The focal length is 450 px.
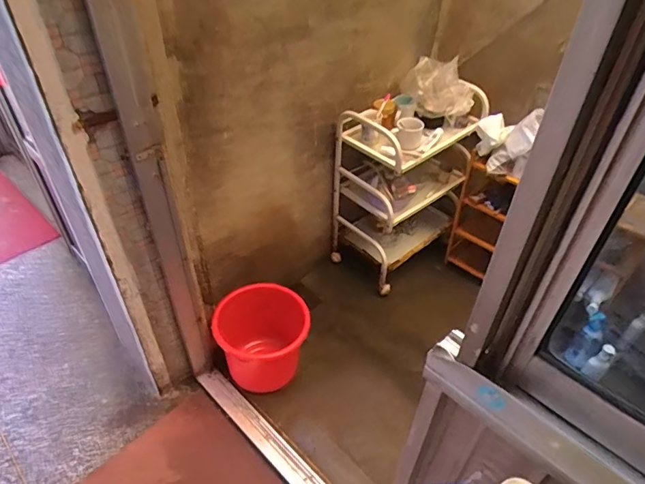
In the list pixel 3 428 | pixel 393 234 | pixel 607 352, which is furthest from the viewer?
pixel 393 234

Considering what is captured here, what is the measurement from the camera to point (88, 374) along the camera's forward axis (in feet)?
5.505

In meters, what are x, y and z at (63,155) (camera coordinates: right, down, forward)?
(-0.523, -0.176, 0.901)

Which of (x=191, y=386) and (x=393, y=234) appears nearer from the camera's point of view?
(x=191, y=386)

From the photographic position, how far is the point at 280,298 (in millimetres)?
1614

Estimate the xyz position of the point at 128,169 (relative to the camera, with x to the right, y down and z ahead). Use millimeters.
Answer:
(-449, -168, 1032)

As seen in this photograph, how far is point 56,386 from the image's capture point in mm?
1636

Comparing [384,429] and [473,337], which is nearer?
[473,337]

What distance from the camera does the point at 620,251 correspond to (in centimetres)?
159.6

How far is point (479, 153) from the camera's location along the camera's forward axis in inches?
68.47

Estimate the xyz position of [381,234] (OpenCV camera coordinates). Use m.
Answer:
(0.291, -0.039, 2.198)

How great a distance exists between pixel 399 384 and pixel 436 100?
3.739 ft

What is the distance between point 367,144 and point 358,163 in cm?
22.2

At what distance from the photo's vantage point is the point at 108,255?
1138 mm

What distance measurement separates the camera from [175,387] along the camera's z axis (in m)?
1.632

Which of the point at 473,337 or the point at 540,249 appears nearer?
the point at 540,249

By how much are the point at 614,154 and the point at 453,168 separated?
67.33 inches

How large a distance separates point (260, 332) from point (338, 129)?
0.831 m

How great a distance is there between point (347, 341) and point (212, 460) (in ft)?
2.441

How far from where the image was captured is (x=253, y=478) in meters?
1.440

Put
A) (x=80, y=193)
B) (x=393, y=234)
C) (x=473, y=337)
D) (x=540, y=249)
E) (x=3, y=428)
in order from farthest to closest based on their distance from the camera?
(x=393, y=234)
(x=3, y=428)
(x=80, y=193)
(x=473, y=337)
(x=540, y=249)

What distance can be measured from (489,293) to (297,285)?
5.687 ft

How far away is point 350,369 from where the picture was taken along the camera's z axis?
6.186 ft
